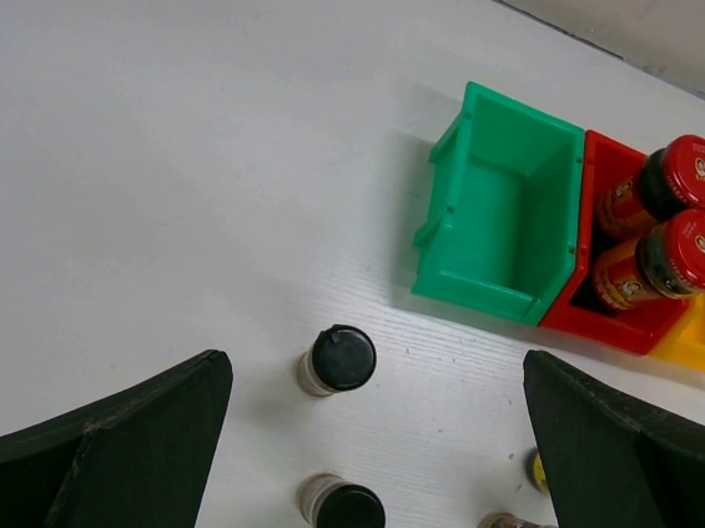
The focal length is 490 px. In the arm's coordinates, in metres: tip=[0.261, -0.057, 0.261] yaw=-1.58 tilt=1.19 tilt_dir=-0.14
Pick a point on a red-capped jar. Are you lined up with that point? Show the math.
Red-capped jar: pixel (684, 259)
Spot straight below the gripper: (291, 414)
Gap right in the picture ≈ 0.265 m
Gap up in the picture ≈ 0.105 m
Picture right, in the arm's axes = (cos(yaw), sin(yaw)) = (cos(-1.58), sin(-1.58)) = (-0.009, -1.000)
Picture up, in the arm's axes = (-sin(yaw), cos(yaw)) = (1.000, -0.009)
Move = gap right * picture right + gap up * picture up = 0.265 * (-0.009, -1.000) + 0.105 * (1.000, -0.009) = (0.103, -0.266) m
New position = tip + move = (0.261, -0.057) + (0.103, -0.266) = (0.364, -0.323) m
Distance to move = sqrt(0.103^2 + (-0.266)^2) = 0.285 m
Lined up (within 0.02 m)? 0.285 >= 0.02, so no
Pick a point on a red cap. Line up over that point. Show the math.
Red cap: pixel (695, 167)
Spot straight below the gripper: (291, 414)
Gap right in the picture ≈ 0.291 m
Gap up in the picture ≈ 0.186 m
Picture right, in the arm's axes = (cos(yaw), sin(yaw)) = (cos(-1.58), sin(-1.58)) = (-0.009, -1.000)
Picture up, in the arm's axes = (-sin(yaw), cos(yaw)) = (1.000, -0.009)
Move = gap right * picture right + gap up * picture up = 0.291 * (-0.009, -1.000) + 0.186 * (1.000, -0.009) = (0.183, -0.293) m
New position = tip + move = (0.261, -0.057) + (0.183, -0.293) = (0.444, -0.350) m
Distance to move = sqrt(0.183^2 + (-0.293)^2) = 0.345 m
Lined up before moving (within 0.02 m)? 0.345 >= 0.02, so no
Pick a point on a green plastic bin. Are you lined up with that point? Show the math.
Green plastic bin: pixel (495, 242)
Spot straight below the gripper: (291, 414)
Gap right in the picture ≈ 0.186 m
Gap up in the picture ≈ 0.164 m
Picture right, in the arm's axes = (cos(yaw), sin(yaw)) = (cos(-1.58), sin(-1.58)) = (-0.009, -1.000)
Picture up, in the arm's axes = (-sin(yaw), cos(yaw)) = (1.000, -0.009)
Move = gap right * picture right + gap up * picture up = 0.186 * (-0.009, -1.000) + 0.164 * (1.000, -0.009) = (0.162, -0.187) m
New position = tip + move = (0.261, -0.057) + (0.162, -0.187) = (0.423, -0.244) m
Distance to move = sqrt(0.162^2 + (-0.187)^2) = 0.247 m
Lined up (within 0.02 m)? 0.247 >= 0.02, so no
